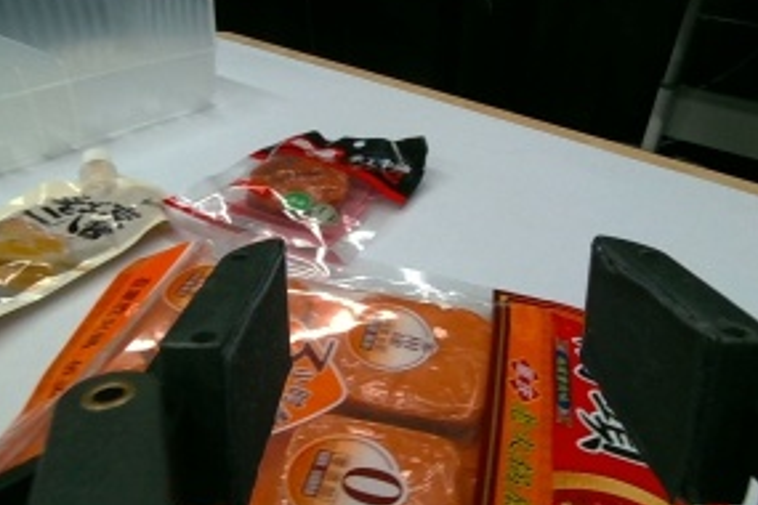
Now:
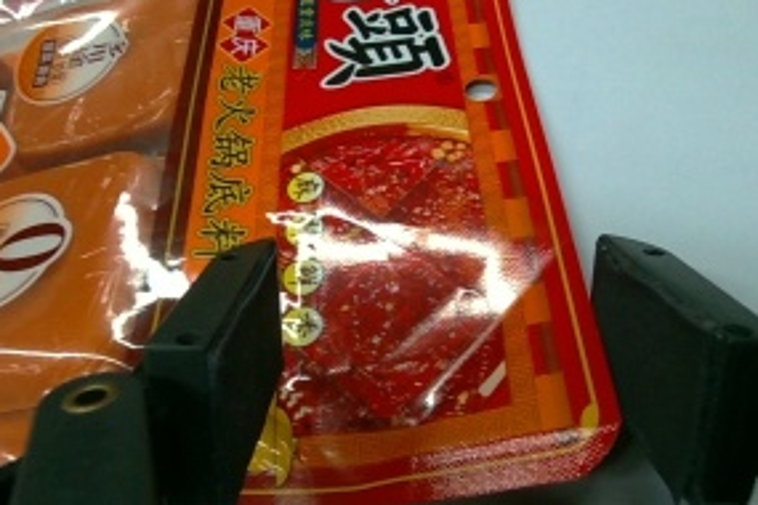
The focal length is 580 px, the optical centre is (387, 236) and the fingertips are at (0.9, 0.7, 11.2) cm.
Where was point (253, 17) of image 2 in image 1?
[528, 367]
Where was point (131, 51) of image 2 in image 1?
[440, 355]
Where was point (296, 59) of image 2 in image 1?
[558, 415]
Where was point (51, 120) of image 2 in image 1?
[378, 383]
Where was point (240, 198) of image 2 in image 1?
out of view
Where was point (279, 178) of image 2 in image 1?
out of view
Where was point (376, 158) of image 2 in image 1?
out of view
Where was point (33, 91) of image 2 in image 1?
[360, 351]
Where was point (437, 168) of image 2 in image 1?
out of view
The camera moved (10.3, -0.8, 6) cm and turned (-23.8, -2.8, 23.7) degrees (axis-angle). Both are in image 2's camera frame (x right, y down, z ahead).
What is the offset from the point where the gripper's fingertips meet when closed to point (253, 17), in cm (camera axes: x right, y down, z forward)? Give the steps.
Match in image 1: (528, 367)
Lens distortion: small
With the camera's turn undone = (528, 367) rotated by (23.8, 2.8, -23.7) degrees = (552, 53)
Parallax in x = 552 - 253 = 299 px
Pixels from centre = 552 - 387 = 165 px
Depth = (focal length * move right - pixels from centre * move ahead) / parallax = (580 * 10.3 - 165 * 6) / 299 = (5974 - 990) / 299 = 4984 / 299 = 16.7 cm
Right of the camera = (x - centre x) * depth / focal length = (253 - 387) * 16.7 / 580 = -3.9 cm
Down from the camera = (y - centre y) * depth / focal length = (17 - 236) * 16.7 / 580 = -6.3 cm
From the fingertips = (right, down, depth) - fingertips = (-3.9, -6.3, 16.7) - (0.9, 0.7, 11.2) = (-4.8, -7.0, 5.5) cm
If I closed now, would that point be between the fingertips? no
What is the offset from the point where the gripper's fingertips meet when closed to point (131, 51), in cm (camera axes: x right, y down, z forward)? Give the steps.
Match in image 1: (440, 355)
Lens distortion: small
With the camera's turn undone = (440, 355) rotated by (23.8, 2.8, -23.7) degrees = (463, 79)
Parallax in x = 463 - 131 = 332 px
Pixels from centre = 463 - 387 = 76 px
Depth = (focal length * move right - pixels from centre * move ahead) / parallax = (580 * 10.3 - 76 * 6) / 332 = (5974 - 456) / 332 = 5518 / 332 = 16.6 cm
Right of the camera = (x - centre x) * depth / focal length = (131 - 387) * 16.6 / 580 = -7.3 cm
Down from the camera = (y - centre y) * depth / focal length = (51 - 236) * 16.6 / 580 = -5.3 cm
From the fingertips = (right, down, depth) - fingertips = (-7.3, -5.3, 16.6) - (0.9, 0.7, 11.2) = (-8.2, -6.0, 5.4) cm
If I closed now, would that point be between the fingertips? no
